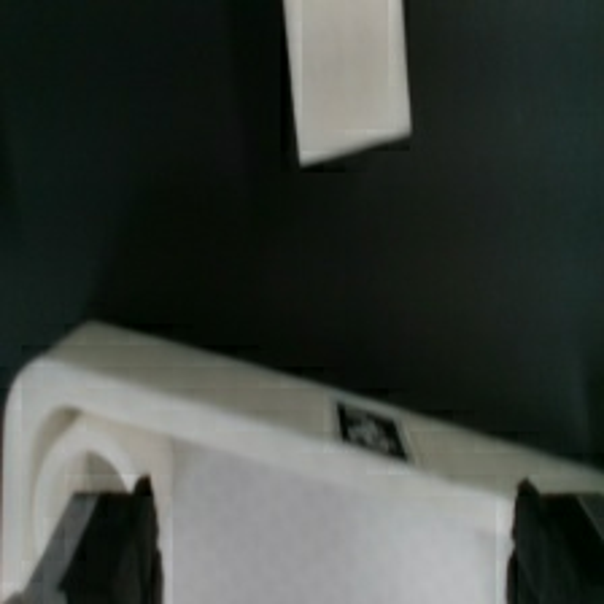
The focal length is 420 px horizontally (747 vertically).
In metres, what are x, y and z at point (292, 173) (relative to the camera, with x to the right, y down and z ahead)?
(-0.005, -0.024, 0.146)

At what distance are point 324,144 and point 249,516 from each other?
8.3 cm

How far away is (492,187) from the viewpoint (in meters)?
0.147

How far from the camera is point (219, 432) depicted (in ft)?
0.420

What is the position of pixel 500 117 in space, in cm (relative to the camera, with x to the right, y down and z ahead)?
(6.6, -3.4, 14.5)

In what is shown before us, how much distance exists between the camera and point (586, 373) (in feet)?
0.502

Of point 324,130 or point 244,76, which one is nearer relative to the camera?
point 324,130

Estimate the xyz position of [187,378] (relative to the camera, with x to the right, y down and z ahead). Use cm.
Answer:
(-3.8, 1.5, 13.7)

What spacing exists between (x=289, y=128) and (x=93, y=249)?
72mm

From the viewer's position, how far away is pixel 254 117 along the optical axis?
14.4cm

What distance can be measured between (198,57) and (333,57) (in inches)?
2.04

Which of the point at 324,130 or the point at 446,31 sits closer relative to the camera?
the point at 324,130

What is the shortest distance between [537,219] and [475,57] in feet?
0.126

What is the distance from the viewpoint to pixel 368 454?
0.129 meters

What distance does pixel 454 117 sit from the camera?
0.474 ft

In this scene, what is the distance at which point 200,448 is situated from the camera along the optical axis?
0.154 m

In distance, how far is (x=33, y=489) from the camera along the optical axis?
13.4cm

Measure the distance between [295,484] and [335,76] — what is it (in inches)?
3.27

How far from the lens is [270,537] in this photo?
0.513 feet

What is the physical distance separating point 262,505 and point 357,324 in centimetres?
5.1
